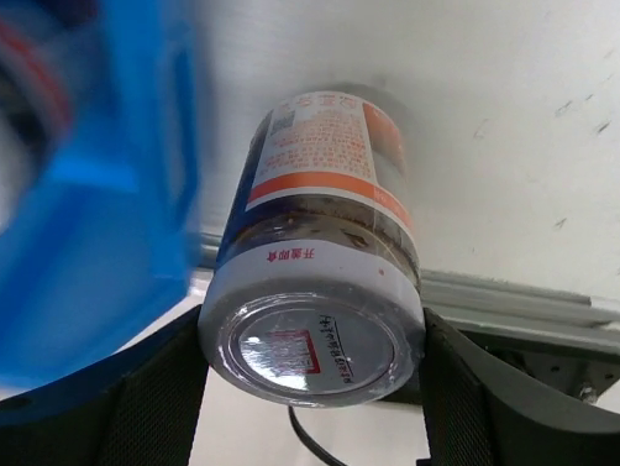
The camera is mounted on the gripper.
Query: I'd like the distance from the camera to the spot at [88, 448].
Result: 73 millimeters
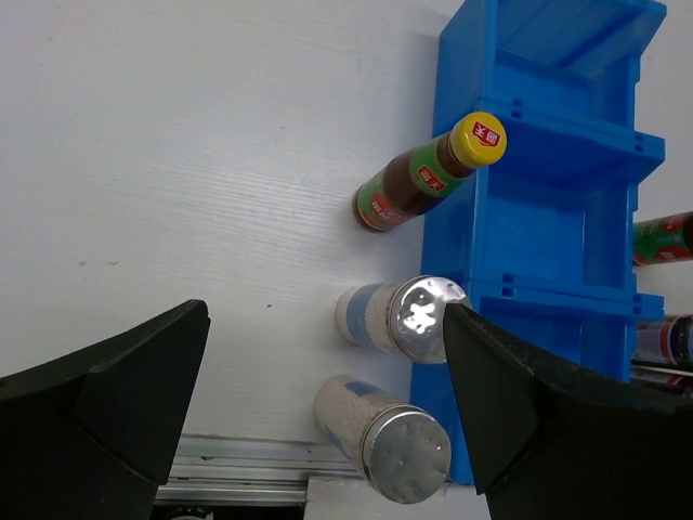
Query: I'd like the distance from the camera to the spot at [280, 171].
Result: 411 millimeters
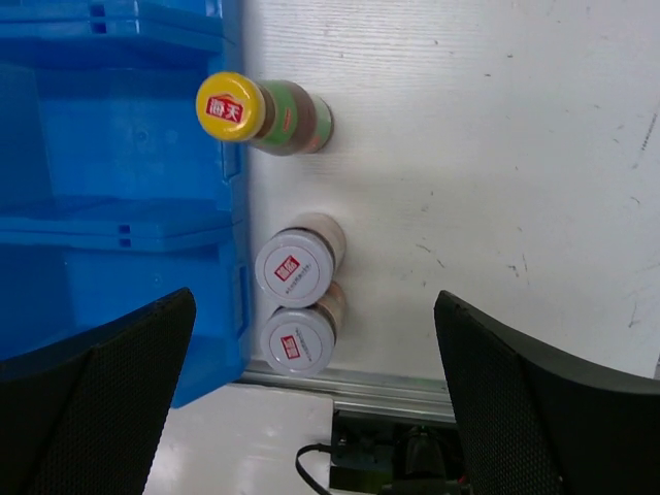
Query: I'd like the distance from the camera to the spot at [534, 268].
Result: 378 millimeters
